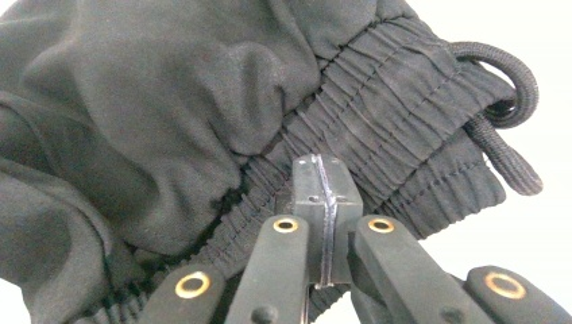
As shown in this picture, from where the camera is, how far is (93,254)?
10.5 cm

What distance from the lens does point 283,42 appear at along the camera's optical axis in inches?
3.99

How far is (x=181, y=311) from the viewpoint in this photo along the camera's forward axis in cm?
4.9

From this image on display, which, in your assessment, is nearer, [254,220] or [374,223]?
[374,223]

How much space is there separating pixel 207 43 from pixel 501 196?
10.8 centimetres

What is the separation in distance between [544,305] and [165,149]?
0.372ft

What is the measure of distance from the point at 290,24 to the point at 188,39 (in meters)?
0.035

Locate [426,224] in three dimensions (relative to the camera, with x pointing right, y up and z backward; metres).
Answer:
(0.045, -0.020, -0.093)

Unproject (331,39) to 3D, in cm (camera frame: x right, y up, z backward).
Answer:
(1.5, 4.2, -10.0)

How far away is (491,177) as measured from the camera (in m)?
0.092

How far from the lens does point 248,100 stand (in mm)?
104

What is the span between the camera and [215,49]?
0.100 metres

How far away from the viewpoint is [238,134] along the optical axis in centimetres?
11.0

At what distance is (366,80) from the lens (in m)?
0.097

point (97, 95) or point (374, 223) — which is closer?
point (374, 223)

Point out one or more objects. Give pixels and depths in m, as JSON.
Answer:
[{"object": "gathered elastic waistband", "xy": [377, 127], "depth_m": 0.093}, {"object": "thick black drawstring", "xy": [528, 88], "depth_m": 0.089}]

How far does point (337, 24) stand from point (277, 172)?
0.056 meters
